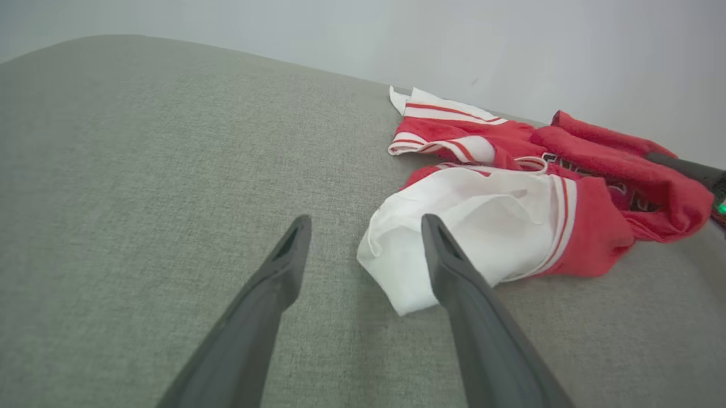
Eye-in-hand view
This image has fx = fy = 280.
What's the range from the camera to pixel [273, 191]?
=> 171 mm
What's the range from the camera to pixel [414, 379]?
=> 126 mm
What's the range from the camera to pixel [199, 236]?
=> 142 mm
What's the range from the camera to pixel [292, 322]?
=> 128 mm
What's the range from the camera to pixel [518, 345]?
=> 57 mm
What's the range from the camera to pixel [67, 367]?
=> 97 mm
